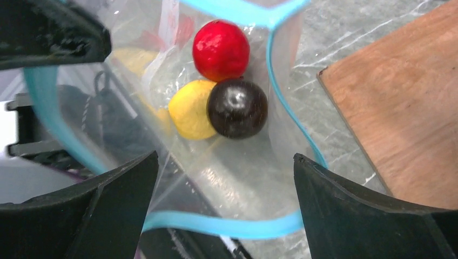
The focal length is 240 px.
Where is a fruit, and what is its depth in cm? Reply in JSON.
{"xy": [220, 44], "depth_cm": 27.2}
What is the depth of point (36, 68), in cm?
9.7
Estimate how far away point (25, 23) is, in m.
0.080
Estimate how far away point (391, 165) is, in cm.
25.9
